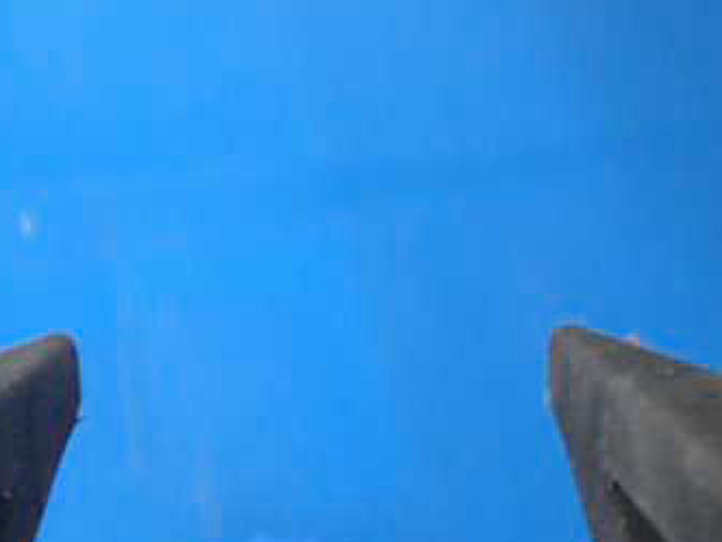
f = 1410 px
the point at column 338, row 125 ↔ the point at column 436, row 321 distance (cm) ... 6
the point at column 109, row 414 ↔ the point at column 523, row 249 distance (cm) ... 11
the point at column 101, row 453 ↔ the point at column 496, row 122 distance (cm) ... 14
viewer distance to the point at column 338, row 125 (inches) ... 14
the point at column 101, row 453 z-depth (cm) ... 30
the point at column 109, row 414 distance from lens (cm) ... 31
